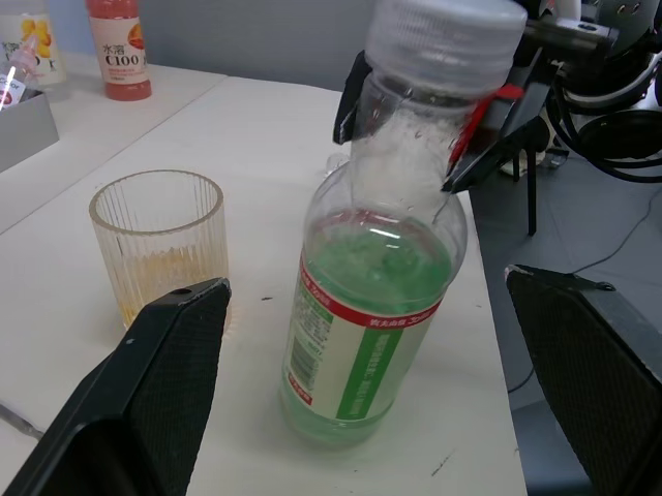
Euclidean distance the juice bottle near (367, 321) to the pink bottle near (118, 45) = 55.6 centimetres
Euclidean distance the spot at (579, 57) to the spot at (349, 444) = 20.1 centimetres
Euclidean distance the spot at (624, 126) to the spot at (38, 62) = 62.6 centimetres
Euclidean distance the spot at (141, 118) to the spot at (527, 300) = 54.9 centimetres
